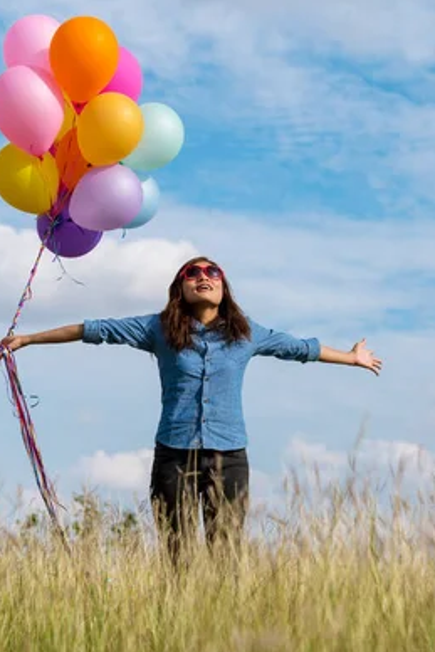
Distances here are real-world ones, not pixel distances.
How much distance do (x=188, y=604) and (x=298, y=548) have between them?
1.78ft

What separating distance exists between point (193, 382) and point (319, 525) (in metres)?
2.06

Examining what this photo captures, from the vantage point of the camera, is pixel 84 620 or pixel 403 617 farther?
pixel 84 620

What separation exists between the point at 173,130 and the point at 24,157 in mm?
1001

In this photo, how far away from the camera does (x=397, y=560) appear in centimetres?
413

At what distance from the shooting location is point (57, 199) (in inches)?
287

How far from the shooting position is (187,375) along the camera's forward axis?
631 cm

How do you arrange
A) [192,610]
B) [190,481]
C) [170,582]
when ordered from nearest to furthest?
[192,610] < [170,582] < [190,481]

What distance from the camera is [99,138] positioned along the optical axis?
22.3 feet

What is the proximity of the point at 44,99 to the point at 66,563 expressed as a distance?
9.07 feet

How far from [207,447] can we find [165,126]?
89.6 inches

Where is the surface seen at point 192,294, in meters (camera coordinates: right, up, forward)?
(-0.14, 0.17, 6.38)

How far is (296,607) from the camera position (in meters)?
3.91

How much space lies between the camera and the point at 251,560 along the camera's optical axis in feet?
15.5

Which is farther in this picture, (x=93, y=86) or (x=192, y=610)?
(x=93, y=86)

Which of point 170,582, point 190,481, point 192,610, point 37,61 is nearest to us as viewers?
point 192,610

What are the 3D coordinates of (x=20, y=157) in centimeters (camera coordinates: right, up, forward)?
(-121, 104, 706)

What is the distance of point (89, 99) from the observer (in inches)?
282

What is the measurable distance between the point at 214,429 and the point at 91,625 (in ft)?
6.32

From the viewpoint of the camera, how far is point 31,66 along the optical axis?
727 centimetres

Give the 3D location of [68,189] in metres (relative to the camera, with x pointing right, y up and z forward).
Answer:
(-0.95, 0.87, 7.29)

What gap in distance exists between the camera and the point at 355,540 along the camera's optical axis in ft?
14.0

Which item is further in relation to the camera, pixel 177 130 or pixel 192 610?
pixel 177 130
